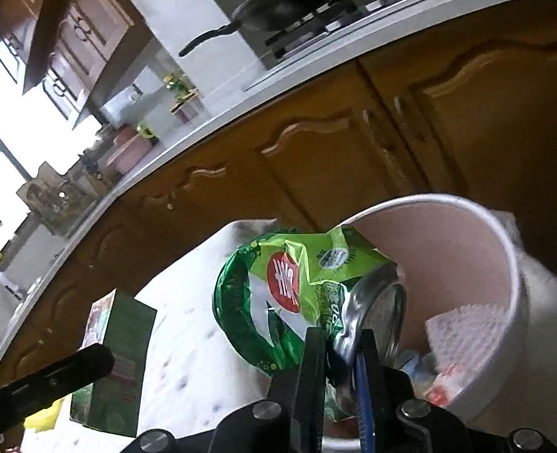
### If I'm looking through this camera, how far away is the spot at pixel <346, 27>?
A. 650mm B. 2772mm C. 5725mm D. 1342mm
A

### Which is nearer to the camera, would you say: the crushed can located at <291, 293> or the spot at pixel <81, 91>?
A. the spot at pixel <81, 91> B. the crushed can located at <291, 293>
B

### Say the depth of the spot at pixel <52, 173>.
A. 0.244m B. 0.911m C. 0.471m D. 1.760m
D

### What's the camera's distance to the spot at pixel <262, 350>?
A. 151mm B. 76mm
A

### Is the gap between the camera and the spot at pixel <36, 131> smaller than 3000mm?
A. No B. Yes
B

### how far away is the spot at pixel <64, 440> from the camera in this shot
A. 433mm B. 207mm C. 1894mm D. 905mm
A

